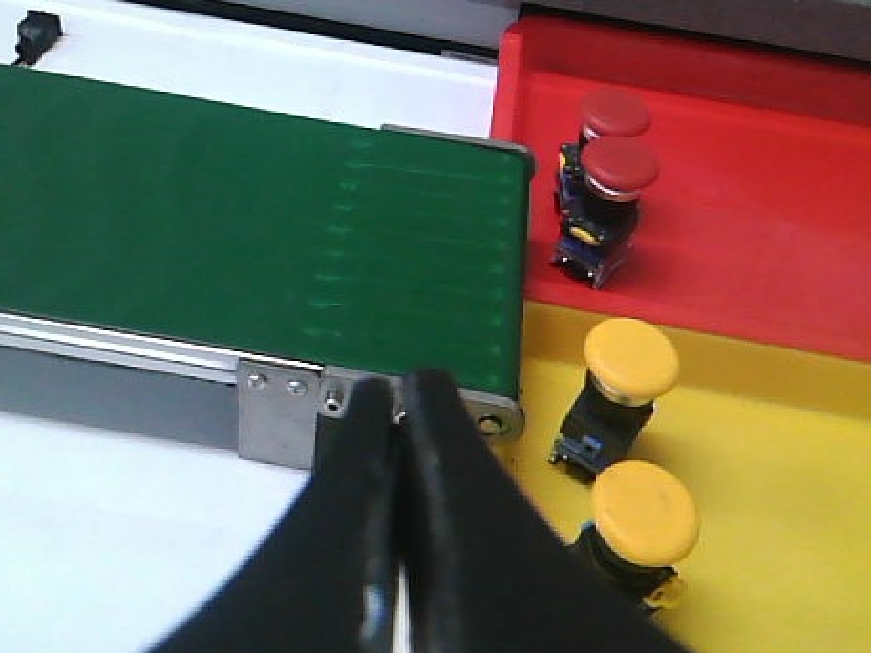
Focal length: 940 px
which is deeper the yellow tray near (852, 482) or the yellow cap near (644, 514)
The farther one is the yellow tray.
